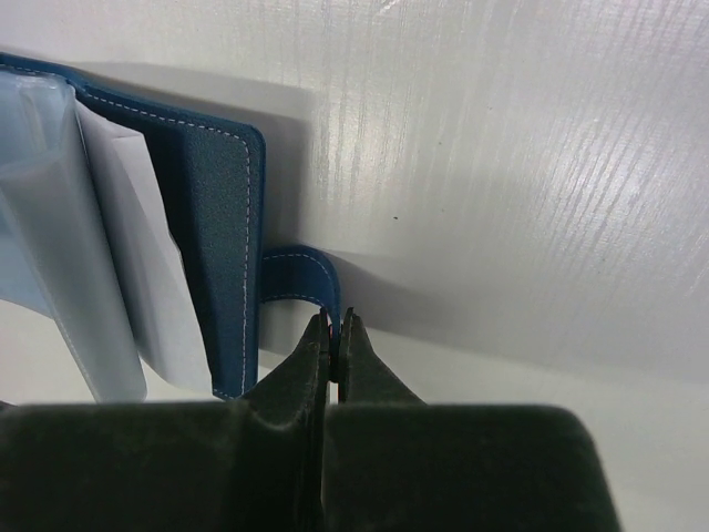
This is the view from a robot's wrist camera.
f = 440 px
Of the spot at (297, 401) and the spot at (591, 300), the shallower in depth is the spot at (297, 401).
In the real scene, the spot at (628, 151) and the spot at (297, 401) are separated by 9.6 cm, point to point.
The spot at (276, 187) appears at a camera distance of 13.5 cm.
The distance between the lens and the spot at (133, 42) is 12.4 cm.
A string stretched from the spot at (591, 300) to the spot at (276, 187) would measure 10.0 cm.
From where the picture was taken, the spot at (38, 426) is about 3.3 cm away.
The actual distance between the spot at (368, 295) and the spot at (38, 426) is close to 11.7 cm.
